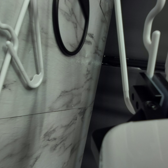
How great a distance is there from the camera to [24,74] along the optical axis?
225mm

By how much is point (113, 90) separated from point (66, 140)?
0.360 m

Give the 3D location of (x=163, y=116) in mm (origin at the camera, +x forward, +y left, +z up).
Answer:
(104, -50, -20)

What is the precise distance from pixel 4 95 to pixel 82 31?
26.4 cm

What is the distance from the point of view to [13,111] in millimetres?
220

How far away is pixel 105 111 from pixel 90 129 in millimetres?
106

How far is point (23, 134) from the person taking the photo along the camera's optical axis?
253 millimetres

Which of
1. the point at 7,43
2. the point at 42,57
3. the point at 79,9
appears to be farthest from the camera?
the point at 79,9

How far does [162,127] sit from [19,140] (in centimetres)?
22.7

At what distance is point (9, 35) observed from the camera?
7.53 inches

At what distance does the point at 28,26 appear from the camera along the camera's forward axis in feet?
0.719

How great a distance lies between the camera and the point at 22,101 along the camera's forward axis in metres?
0.235

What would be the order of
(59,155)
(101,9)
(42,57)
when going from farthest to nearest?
1. (101,9)
2. (59,155)
3. (42,57)

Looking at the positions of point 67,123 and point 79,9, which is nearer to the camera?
point 79,9

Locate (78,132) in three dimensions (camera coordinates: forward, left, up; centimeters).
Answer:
(52.8, 1.9, -15.7)

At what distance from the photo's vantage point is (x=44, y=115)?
306mm

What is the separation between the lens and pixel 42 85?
277 mm

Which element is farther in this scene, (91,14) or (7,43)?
(91,14)

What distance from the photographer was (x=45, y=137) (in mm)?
326

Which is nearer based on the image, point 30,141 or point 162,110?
point 162,110

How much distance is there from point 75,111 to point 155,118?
376 mm

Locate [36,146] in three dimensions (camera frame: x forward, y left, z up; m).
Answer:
(0.297, 0.086, -0.113)

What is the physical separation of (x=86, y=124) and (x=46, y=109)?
0.324 metres
